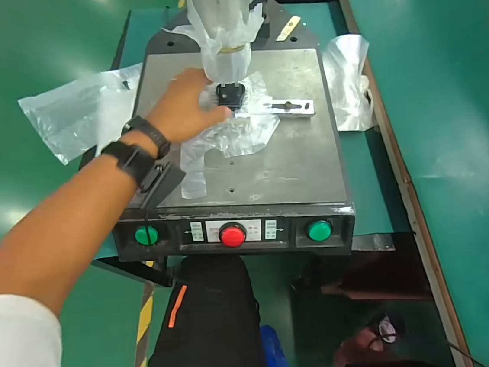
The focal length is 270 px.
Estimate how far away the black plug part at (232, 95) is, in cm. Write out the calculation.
Endpoints: (215, 93), (245, 93)
Actual size ≈ 4.9 cm
Size in pixels = 245 - 215 = 30 px
Depth = focal length × actual size / size in pixels = 270 × 4.9 / 30 = 44.1 cm
